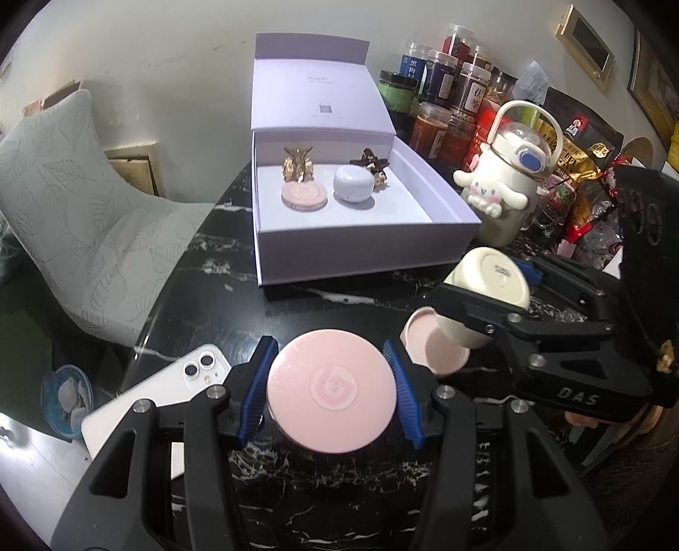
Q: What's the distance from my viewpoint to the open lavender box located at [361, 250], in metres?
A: About 0.221 metres from the camera.
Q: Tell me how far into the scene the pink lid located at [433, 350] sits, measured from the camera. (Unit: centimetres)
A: Estimated at 18.0 centimetres.
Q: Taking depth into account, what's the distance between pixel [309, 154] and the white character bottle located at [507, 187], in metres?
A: 0.276 metres or so.
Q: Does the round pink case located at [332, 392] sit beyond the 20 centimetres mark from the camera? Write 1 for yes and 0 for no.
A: 0
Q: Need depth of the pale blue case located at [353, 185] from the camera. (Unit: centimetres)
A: Around 29.1 centimetres.
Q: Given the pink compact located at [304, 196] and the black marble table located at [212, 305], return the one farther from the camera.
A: The pink compact lies farther out.
